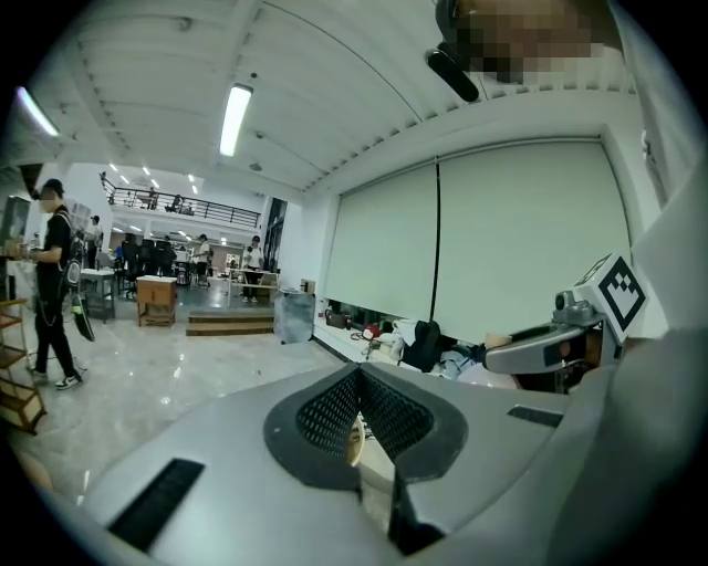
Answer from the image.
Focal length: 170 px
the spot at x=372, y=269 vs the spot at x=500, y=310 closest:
spot at x=500, y=310
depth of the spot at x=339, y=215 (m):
2.7
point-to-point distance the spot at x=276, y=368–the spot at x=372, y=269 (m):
1.6
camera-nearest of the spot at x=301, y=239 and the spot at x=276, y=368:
spot at x=276, y=368
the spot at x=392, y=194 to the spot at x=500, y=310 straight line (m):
1.7
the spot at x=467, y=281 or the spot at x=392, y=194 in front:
spot at x=467, y=281
